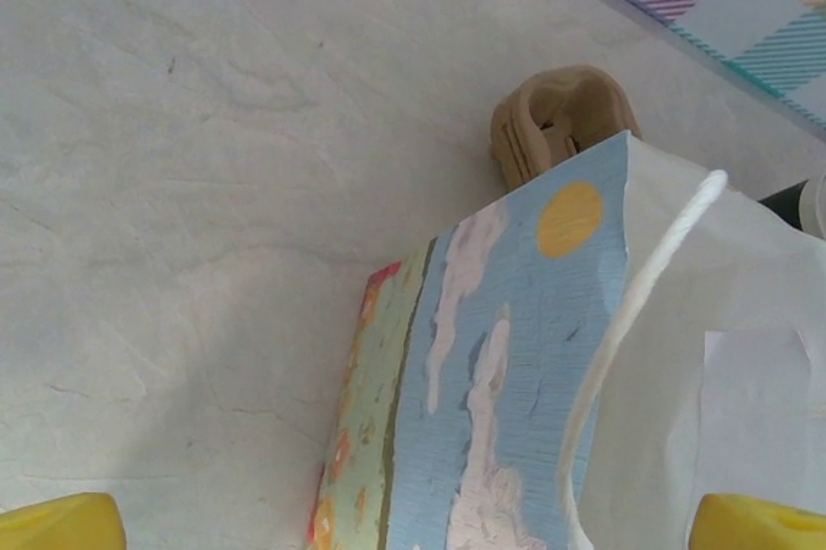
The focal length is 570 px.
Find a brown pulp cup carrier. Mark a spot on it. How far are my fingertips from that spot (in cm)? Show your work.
Where the fingertips would meet: at (407, 525), depth ~ 9.3 cm
Brown pulp cup carrier: at (562, 111), depth ~ 45.7 cm
Ahead = object depth - fingertip depth = 45.7 - 9.3 = 36.4 cm
Right of the fingertips ~ 12.9 cm
Down from the fingertips ~ -19.7 cm
Distance = sqrt(ahead**2 + right**2 + down**2) = sqrt(36.4**2 + 12.9**2 + (-19.7)**2) = 43.4 cm
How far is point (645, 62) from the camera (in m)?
0.570
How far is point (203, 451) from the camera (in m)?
0.373
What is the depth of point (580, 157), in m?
0.208
